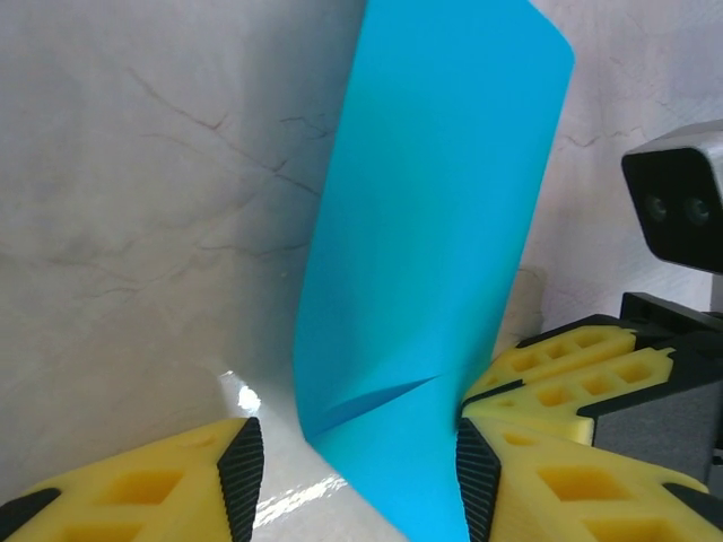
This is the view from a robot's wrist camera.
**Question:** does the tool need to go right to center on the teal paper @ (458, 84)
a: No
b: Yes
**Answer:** b

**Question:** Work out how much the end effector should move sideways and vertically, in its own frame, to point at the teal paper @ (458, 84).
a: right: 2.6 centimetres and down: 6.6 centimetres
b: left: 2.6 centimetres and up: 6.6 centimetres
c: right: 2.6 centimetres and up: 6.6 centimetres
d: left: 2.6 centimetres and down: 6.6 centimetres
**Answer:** c

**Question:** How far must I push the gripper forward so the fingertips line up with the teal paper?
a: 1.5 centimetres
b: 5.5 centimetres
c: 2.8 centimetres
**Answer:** b

